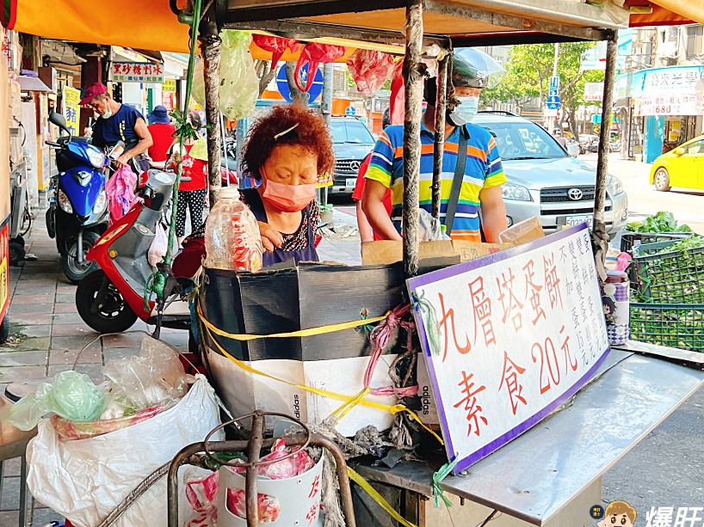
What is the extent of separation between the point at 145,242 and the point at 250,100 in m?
3.44

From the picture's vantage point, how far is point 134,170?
345 inches

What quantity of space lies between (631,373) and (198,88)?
1.99 meters

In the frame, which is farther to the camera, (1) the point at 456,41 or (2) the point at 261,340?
(1) the point at 456,41

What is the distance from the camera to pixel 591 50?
38157 millimetres

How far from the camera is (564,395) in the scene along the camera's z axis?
2559 millimetres

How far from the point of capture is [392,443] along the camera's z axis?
6.86 ft

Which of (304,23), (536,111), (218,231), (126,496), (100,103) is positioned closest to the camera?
(126,496)

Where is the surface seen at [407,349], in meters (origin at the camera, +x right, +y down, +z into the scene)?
(0.15, 0.24, 2.09)

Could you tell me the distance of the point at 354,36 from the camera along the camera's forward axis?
327cm

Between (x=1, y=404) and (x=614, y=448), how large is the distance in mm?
1810

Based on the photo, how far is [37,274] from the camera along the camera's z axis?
829cm

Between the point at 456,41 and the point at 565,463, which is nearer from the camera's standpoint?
the point at 565,463

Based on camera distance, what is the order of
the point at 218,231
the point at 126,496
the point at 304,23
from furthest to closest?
the point at 304,23 → the point at 218,231 → the point at 126,496

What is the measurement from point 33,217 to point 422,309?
30.0ft

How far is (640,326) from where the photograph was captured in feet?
16.3

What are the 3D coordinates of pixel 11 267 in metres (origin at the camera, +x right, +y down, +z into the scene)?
(-3.84, 0.05, 8.55)

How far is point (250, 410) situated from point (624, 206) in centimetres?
895

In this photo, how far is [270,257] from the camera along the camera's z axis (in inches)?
120

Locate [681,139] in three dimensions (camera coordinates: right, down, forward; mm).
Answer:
(14122, -5319, 32480)

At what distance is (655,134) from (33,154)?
29182 millimetres

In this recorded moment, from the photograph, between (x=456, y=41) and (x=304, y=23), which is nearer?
(x=304, y=23)

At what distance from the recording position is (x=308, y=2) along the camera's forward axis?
2.26 meters
